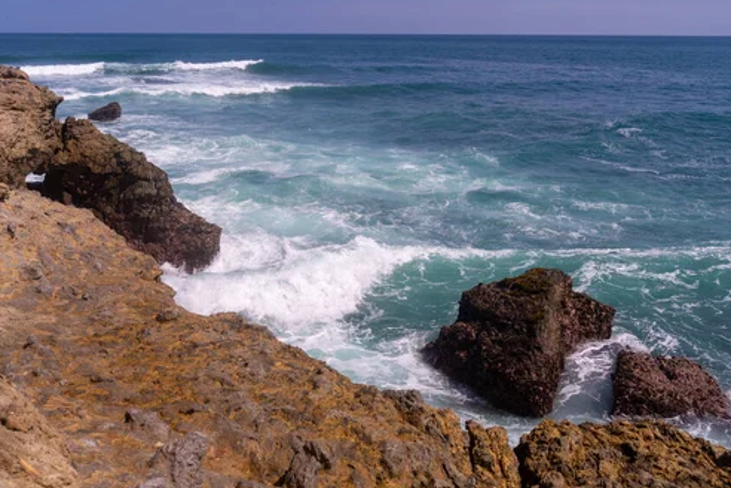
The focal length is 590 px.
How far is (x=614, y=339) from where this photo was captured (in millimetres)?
13549

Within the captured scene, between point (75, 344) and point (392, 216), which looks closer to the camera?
point (75, 344)

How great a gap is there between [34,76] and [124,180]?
51.6 m

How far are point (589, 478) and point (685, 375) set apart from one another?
6663mm

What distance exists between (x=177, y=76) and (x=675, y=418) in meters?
60.8

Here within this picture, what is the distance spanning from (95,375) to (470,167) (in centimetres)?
2347

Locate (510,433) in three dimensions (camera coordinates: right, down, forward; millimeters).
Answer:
(2606, 3402, 10579)

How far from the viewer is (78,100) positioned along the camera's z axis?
1683 inches

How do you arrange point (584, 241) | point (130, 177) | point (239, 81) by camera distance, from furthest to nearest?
point (239, 81) > point (584, 241) > point (130, 177)

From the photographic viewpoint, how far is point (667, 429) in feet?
23.9

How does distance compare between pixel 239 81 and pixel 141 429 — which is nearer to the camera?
pixel 141 429

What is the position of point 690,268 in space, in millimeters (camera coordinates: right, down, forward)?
(9630, 727, 17180)

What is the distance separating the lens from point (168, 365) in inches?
266

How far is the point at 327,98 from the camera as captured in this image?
49.5 meters

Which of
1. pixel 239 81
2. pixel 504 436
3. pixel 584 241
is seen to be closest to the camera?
pixel 504 436

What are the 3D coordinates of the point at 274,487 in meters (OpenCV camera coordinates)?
(-0.79, 2.10, 5.21)

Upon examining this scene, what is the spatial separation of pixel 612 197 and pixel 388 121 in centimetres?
1881

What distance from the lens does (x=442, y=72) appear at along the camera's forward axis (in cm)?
7357

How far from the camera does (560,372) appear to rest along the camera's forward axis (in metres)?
12.1

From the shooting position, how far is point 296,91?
5287 cm

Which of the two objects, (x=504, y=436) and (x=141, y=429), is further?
(x=504, y=436)

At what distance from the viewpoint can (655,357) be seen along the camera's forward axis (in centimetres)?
1223

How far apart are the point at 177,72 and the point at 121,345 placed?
65.7 meters
